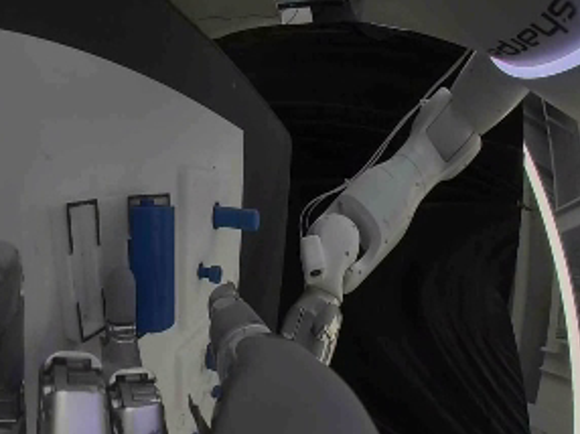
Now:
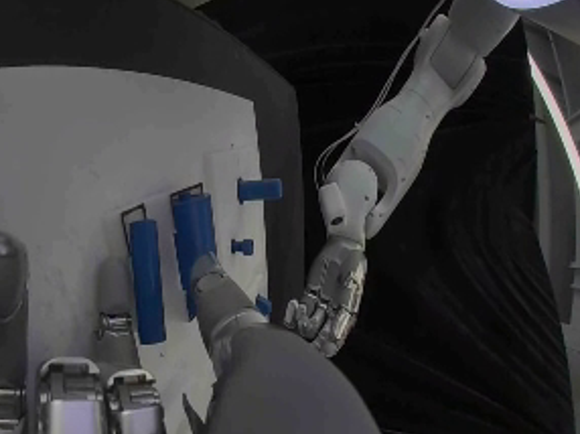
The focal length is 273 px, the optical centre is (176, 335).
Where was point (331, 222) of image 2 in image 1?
[310, 273]
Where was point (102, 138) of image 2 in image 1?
[65, 121]
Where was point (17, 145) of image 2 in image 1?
out of view
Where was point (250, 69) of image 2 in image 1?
[246, 101]
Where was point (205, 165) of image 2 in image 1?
[180, 179]
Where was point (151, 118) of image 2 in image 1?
[125, 115]
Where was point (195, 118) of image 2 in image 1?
[177, 129]
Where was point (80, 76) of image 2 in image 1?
[53, 50]
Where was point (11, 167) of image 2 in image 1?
out of view
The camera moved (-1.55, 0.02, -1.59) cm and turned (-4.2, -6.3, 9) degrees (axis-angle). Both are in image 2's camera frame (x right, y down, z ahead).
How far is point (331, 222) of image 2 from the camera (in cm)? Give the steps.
Match in image 1: (310, 273)
Lens distortion: too large to triangulate
Estimated depth ≈ 35.6 cm
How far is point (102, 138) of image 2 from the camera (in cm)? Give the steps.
Match in image 1: (65, 121)
Lens distortion: too large to triangulate
Estimated depth ≈ 12.5 cm
